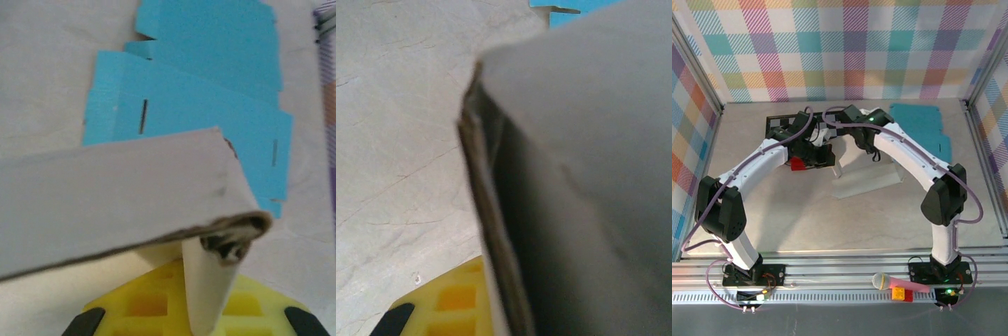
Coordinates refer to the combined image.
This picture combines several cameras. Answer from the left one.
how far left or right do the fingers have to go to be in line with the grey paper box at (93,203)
It comes to 0.017 m left.
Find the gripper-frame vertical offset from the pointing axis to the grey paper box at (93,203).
Offset is 0.048 m up.
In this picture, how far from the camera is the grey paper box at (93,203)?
Looks like 0.045 m.
